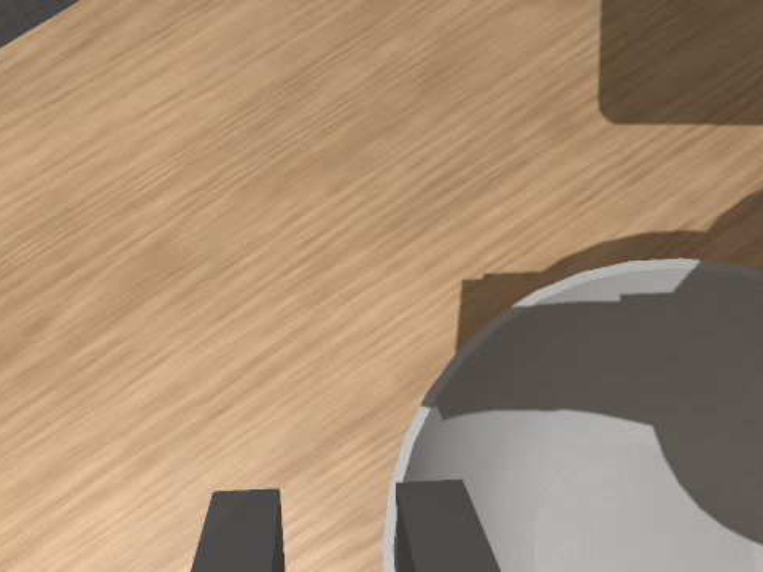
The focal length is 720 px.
Compute the distance along the gripper's forward axis from the finger tips to point column 124, row 304. [cm] Just the number. 18.0
which way to nudge the arm for the bowl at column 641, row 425, left or right right
How far must I push the gripper forward so the fingertips line up with the bowl (cm)? Just the number. 13.6
